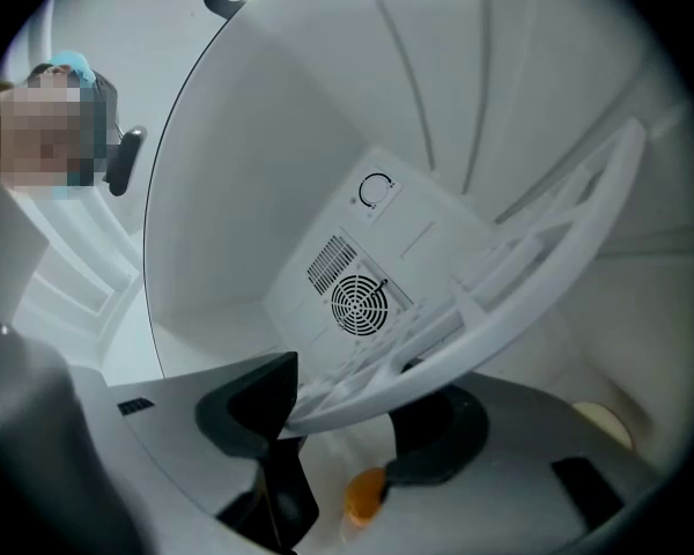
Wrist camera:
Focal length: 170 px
Q1. Tell me how far it is between the spot at 441,139 and the spot at 386,197. [inches]
A1. 4.1

Q2. Would you say the spot at 229,217 or the spot at 236,320 is farther from the camera?
A2. spot at 236,320

Q3. What's the distance from my viewpoint to the spot at 257,322, in inches?
A3. 11.3

Q4. The spot at 209,223 or the spot at 441,139, farther from camera?
A4. spot at 209,223

Q5. Compute the depth of the spot at 429,264 in camera coordinates. [inches]
A5. 7.1

Q6. For this image, determine the depth of the spot at 386,197. [inches]
A6. 7.6

